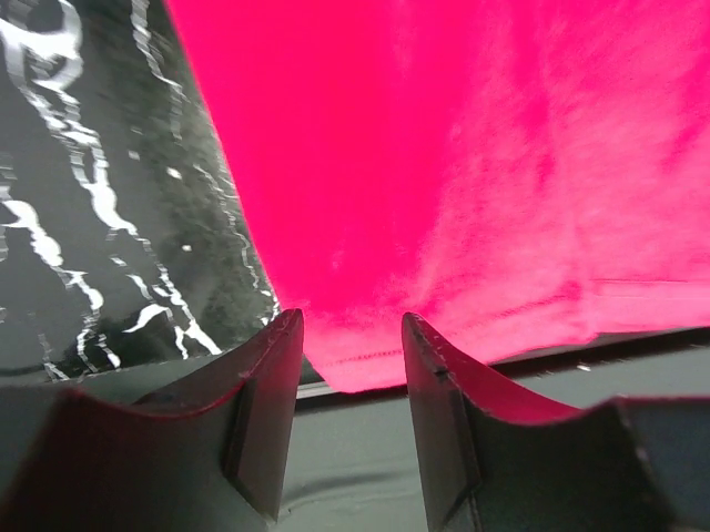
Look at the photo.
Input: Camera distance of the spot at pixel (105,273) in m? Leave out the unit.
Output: 0.176
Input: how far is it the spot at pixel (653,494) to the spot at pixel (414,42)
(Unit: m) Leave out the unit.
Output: 0.136
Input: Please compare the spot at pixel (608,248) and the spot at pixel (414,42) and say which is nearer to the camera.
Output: spot at pixel (414,42)
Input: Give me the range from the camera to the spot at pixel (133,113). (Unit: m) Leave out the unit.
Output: 0.149
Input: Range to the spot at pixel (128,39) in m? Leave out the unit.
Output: 0.138
